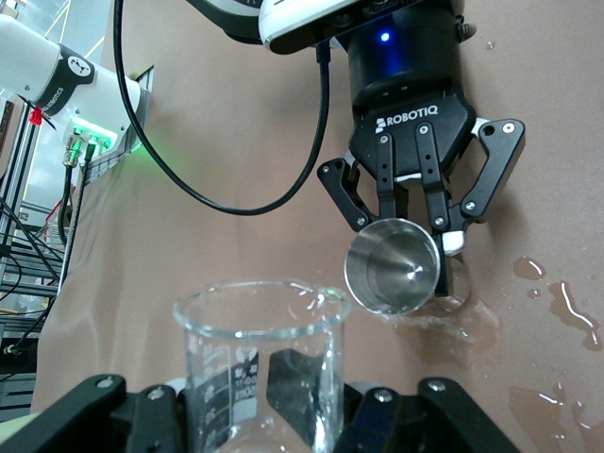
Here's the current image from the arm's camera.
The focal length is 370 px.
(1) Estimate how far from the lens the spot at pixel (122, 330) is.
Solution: 54.7 cm.
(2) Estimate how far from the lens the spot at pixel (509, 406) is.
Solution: 24.8 cm.
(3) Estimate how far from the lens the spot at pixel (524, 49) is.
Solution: 31.1 cm.
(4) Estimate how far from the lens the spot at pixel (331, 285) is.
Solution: 35.8 cm.
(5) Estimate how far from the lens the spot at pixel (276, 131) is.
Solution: 47.0 cm.
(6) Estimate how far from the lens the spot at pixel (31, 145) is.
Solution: 131.5 cm.
